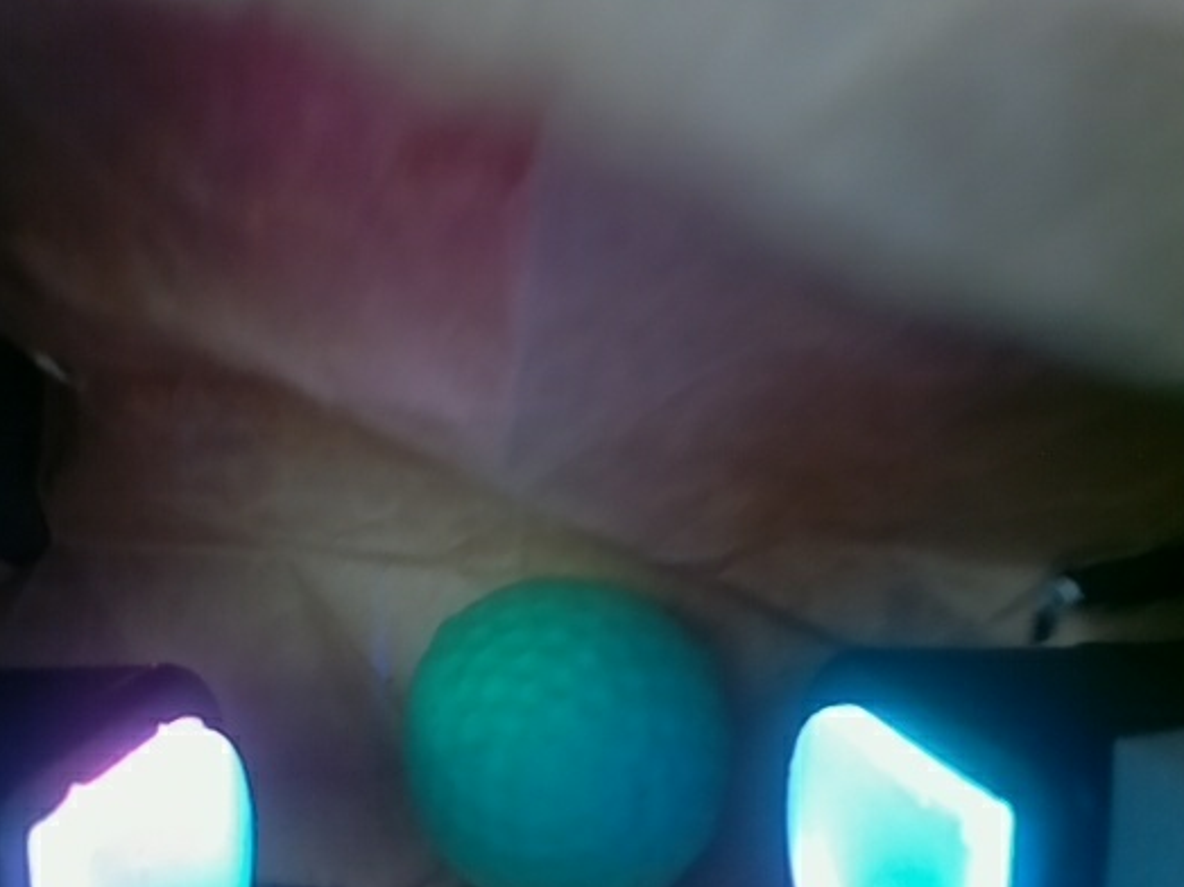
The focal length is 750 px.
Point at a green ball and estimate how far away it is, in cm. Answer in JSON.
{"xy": [567, 738], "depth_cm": 7.5}
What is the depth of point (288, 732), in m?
0.105
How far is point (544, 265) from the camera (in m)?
0.055
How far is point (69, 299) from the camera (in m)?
0.068
